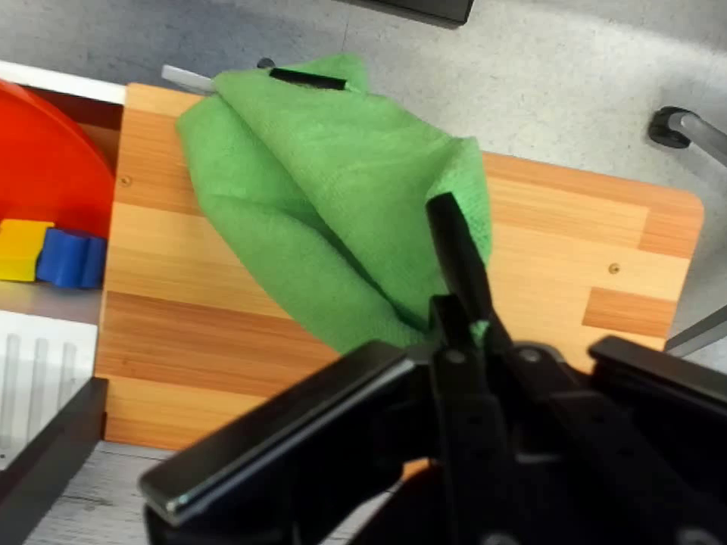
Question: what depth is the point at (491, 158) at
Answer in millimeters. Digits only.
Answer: 374

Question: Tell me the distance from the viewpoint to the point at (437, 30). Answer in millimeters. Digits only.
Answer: 908

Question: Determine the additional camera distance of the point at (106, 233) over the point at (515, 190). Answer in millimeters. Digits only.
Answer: 71

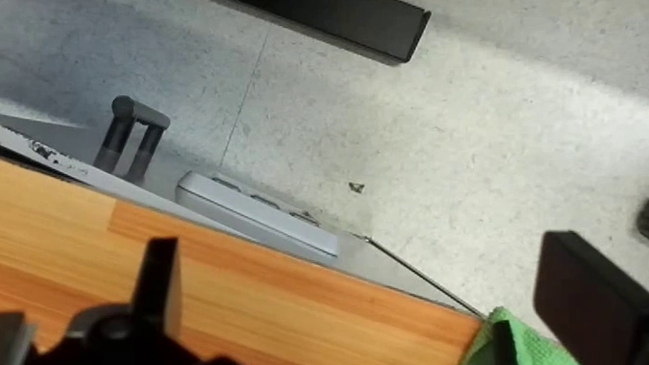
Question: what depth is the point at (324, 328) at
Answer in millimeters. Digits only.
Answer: 313

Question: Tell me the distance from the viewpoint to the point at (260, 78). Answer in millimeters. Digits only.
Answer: 887

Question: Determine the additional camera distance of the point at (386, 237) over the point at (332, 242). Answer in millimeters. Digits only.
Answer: 488

